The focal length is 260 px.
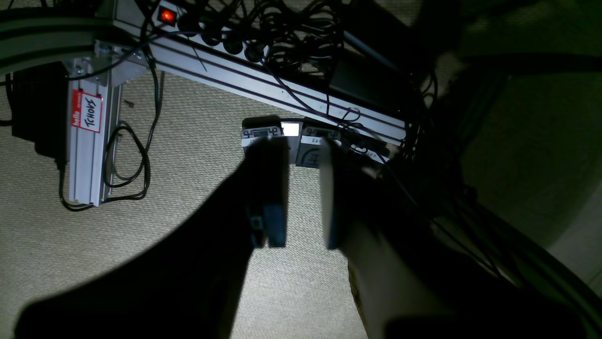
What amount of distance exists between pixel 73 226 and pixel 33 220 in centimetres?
8.9

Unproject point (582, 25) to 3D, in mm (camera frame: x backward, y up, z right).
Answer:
(-462, 266, 519)

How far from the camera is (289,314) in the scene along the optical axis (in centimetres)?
83.1

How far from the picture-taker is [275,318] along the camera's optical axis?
83.0 cm

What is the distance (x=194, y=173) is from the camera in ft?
2.092

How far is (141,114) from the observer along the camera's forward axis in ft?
1.795

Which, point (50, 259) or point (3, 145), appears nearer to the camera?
point (3, 145)

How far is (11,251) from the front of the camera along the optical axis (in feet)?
2.149

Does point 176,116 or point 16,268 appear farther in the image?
point 16,268

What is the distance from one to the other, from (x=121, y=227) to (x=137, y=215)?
57mm

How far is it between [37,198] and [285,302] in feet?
2.311

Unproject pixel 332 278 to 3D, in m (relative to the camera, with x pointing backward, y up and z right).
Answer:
(-0.796, -0.335, 0.099)

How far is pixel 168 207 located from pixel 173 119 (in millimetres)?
240

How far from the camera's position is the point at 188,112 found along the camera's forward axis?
1.871 ft

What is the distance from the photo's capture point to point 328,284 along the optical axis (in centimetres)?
80.5

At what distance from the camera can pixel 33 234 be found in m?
0.644
